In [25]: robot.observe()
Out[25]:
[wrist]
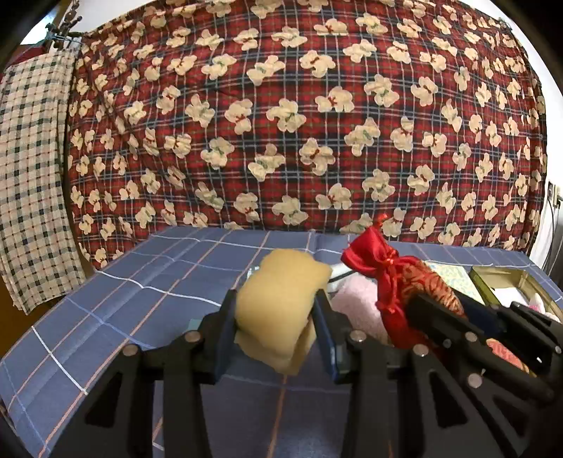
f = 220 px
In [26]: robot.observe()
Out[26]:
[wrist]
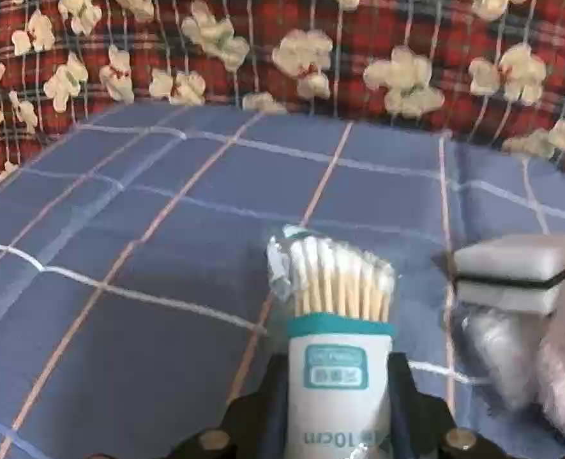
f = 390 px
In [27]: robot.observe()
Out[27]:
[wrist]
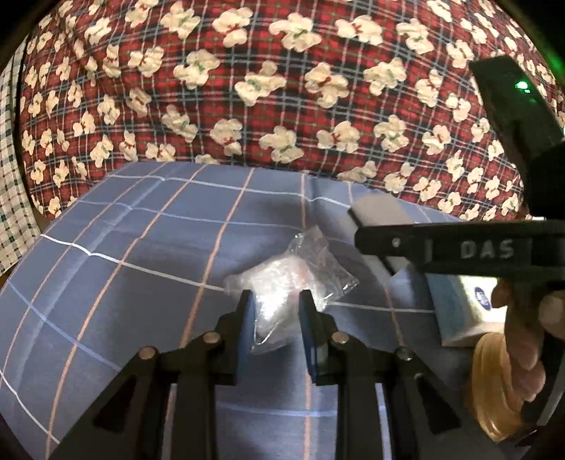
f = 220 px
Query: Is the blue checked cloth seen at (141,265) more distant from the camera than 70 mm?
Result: yes
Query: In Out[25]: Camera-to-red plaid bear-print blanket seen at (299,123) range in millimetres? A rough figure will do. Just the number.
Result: 365
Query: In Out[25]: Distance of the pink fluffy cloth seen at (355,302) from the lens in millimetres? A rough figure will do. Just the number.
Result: 192
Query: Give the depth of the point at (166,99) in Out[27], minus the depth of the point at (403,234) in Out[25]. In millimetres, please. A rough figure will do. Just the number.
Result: -175
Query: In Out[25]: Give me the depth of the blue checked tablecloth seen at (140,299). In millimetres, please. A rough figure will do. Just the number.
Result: 245
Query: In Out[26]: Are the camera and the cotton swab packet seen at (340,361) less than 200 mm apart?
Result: yes
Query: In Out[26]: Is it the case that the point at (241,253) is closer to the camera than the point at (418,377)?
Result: no
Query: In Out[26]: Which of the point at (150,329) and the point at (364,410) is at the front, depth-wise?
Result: point at (364,410)
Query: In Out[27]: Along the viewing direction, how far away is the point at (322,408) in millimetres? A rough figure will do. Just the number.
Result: 107
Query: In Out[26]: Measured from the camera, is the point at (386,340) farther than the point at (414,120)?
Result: no
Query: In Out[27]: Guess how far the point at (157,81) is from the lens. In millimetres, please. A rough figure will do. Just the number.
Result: 244
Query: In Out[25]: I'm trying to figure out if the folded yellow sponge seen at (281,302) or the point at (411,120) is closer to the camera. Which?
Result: folded yellow sponge seen at (281,302)
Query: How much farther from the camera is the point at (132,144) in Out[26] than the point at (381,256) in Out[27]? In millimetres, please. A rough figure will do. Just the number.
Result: 206
